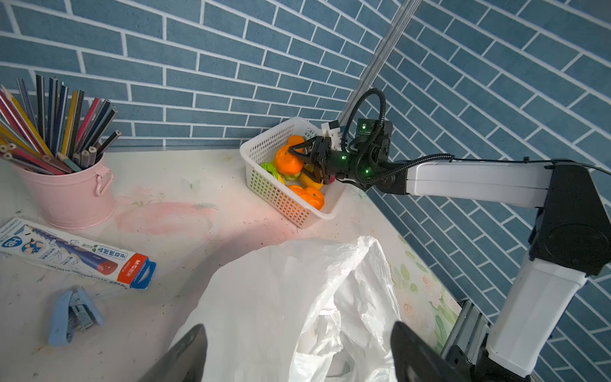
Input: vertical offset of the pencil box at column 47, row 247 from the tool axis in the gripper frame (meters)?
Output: Down: 0.102m.
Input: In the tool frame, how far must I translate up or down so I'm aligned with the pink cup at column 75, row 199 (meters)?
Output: Down: 0.046m.
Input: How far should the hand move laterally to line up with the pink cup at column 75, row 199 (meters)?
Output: Left: 0.326m.
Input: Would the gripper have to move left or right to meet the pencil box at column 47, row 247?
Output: Left.
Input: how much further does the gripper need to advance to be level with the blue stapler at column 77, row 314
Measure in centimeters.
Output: About 12.6cm.
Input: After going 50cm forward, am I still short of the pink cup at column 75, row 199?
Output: No.
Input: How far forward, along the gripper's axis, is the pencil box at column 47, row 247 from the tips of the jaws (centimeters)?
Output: About 18.8cm.
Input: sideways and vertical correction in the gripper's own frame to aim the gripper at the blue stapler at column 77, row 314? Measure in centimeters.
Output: Left: 28.9cm, down: 15.7cm.
